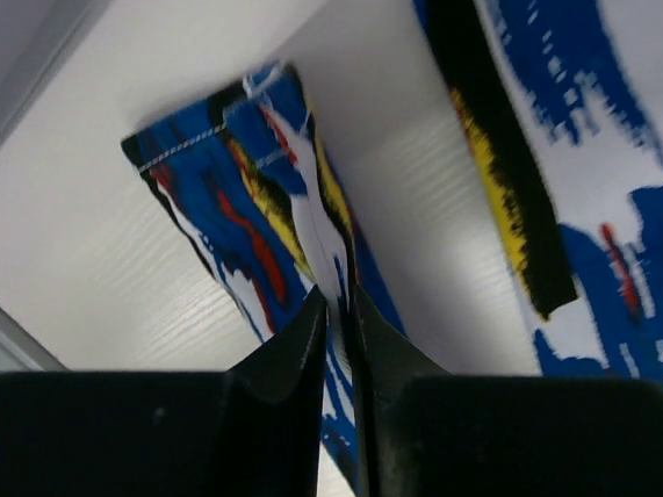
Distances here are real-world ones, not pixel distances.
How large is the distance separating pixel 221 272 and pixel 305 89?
0.103m

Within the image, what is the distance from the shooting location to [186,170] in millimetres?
206

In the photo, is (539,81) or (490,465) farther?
(539,81)

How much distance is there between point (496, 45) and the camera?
14.9cm

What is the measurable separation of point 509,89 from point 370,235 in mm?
80

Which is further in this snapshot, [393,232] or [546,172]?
[393,232]

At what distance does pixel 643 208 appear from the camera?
0.529 feet

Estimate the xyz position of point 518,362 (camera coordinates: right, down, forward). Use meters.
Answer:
(0.089, 0.054, 0.213)

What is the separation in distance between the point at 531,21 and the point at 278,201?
0.115 meters

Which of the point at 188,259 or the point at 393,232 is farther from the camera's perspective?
the point at 188,259

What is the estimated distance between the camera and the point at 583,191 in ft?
0.533

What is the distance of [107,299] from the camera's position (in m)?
0.272

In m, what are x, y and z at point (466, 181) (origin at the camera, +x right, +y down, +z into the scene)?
(0.053, -0.026, 0.176)

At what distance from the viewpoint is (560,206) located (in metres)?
0.167

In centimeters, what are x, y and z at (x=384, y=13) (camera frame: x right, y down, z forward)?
(1.8, -8.1, 15.5)

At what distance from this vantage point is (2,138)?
0.760ft

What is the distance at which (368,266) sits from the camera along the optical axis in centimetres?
20.7

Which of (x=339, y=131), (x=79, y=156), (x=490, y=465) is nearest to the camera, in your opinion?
(x=490, y=465)

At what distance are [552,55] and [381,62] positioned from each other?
5.7 centimetres

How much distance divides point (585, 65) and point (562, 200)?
4.7 cm

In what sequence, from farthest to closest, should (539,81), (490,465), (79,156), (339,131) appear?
1. (79,156)
2. (339,131)
3. (539,81)
4. (490,465)

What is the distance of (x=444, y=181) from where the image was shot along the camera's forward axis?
179mm

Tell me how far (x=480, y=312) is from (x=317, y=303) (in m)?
0.104
